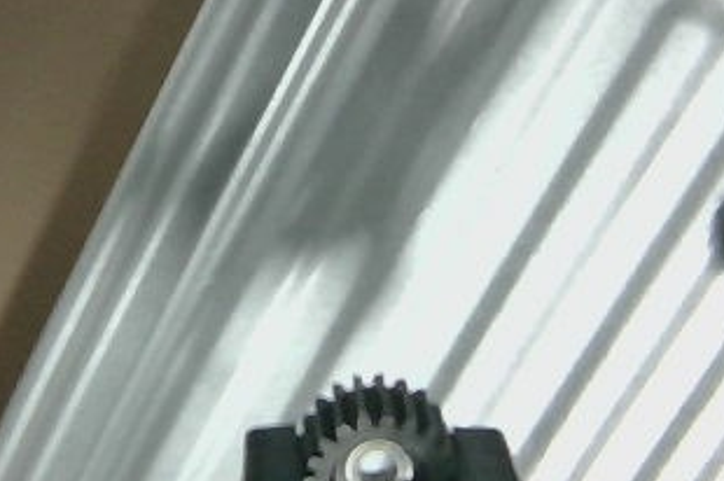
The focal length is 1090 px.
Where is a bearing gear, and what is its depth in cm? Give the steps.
Position in the image: (374, 440)
Edge pixels: (307, 464), (449, 464)
Size in the image = 449 - 307 = 142 px
Physical size ≈ 1.9 cm
Distance = focal length × physical size / size in the image = 1090 × 1.9 / 142 = 14.6 cm
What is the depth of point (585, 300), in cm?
18.1
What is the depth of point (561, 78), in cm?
17.3
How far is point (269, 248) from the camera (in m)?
0.18
